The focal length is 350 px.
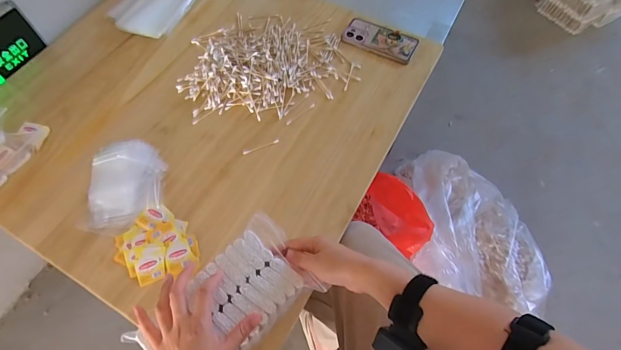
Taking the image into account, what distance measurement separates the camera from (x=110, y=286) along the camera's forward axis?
541mm

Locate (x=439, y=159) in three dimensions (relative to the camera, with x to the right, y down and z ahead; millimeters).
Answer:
(410, -50, 1104)

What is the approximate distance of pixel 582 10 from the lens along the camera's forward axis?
4.547 feet

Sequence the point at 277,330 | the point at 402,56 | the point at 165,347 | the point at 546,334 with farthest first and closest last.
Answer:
the point at 402,56, the point at 277,330, the point at 165,347, the point at 546,334

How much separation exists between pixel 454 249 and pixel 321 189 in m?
0.37

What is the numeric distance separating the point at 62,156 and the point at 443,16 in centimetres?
94.2

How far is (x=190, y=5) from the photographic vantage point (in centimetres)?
80.7

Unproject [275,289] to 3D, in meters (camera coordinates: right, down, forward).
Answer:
(-0.047, 0.156, 0.470)

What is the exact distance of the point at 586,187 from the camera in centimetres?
135.0

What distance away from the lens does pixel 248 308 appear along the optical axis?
461mm

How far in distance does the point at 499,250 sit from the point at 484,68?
35.09 inches

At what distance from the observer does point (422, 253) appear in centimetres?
80.8

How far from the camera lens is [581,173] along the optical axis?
4.460 feet

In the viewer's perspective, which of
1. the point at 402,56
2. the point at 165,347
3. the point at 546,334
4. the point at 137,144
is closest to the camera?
the point at 546,334

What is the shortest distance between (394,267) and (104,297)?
443mm

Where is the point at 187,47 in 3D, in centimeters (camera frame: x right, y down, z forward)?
(-27.1, -28.1, 76.1)

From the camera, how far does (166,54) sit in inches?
29.56

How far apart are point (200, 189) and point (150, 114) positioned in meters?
0.21

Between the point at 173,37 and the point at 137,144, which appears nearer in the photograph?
the point at 137,144

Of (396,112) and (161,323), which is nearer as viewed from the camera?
(161,323)

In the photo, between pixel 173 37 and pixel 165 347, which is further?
pixel 173 37

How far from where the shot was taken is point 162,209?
1.958 feet

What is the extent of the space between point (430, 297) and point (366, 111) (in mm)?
416
